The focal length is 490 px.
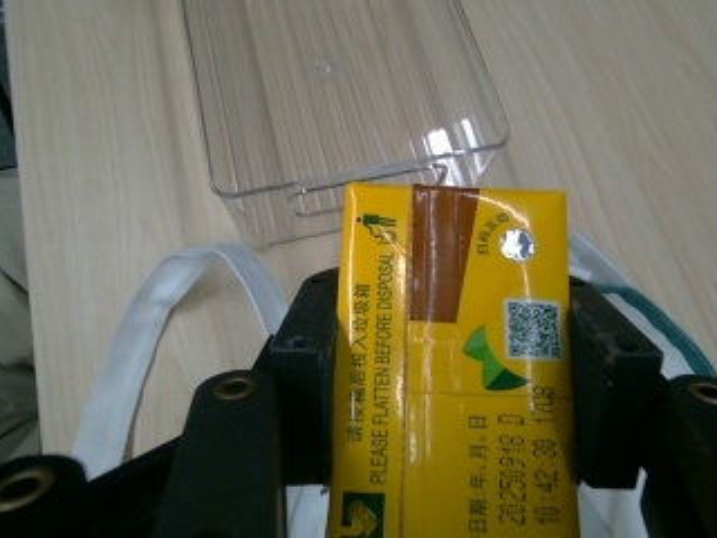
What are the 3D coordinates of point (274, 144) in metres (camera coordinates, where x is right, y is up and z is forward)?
(-0.056, 0.084, 0.335)

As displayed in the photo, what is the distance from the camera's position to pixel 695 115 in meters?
0.359

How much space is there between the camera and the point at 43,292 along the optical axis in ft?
0.983

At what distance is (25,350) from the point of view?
40.2cm

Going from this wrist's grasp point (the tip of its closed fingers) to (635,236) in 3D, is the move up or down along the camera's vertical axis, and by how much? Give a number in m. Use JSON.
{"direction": "up", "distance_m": 0.029}

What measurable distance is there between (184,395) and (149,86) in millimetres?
212

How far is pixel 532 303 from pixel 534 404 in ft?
0.054

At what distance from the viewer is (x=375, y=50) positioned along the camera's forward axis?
1.192 feet

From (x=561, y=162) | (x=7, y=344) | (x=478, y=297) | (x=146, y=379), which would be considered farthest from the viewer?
(x=7, y=344)

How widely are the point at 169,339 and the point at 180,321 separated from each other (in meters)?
0.012

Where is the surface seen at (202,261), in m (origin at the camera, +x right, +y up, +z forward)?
(-0.087, 0.004, 0.281)

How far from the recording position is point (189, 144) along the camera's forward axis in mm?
333

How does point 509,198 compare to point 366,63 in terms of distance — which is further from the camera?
point 366,63

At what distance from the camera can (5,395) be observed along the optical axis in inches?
15.81

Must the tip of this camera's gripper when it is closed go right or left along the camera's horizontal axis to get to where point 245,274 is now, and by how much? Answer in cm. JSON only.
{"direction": "left", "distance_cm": 7.2}

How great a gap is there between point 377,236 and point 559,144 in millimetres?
310

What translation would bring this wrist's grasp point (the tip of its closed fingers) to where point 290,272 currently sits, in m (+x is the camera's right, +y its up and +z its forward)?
(-0.059, 0.004, 0.195)

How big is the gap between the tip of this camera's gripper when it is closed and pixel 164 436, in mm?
223

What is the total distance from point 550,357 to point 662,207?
0.322 metres

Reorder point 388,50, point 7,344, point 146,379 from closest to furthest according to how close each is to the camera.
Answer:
point 146,379 < point 388,50 < point 7,344

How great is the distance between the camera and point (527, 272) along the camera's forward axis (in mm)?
81

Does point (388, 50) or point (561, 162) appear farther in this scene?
point (388, 50)

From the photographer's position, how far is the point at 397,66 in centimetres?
36.0

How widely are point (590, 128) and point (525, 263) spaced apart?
0.323 meters

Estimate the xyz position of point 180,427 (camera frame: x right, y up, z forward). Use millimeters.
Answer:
(-98, -88, 277)

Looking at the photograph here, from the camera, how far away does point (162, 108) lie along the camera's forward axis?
34.0 centimetres
